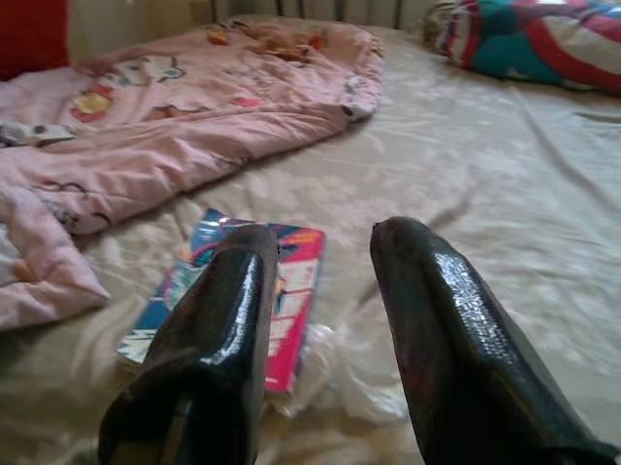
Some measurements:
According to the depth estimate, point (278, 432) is thirty centimetres from the camera.
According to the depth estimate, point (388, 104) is eighty-four centimetres from the camera.
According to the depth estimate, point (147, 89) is seventy-nine centimetres from the camera.
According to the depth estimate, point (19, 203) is thirty-eight centimetres from the camera.
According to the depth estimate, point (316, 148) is sixty-six centimetres from the camera.
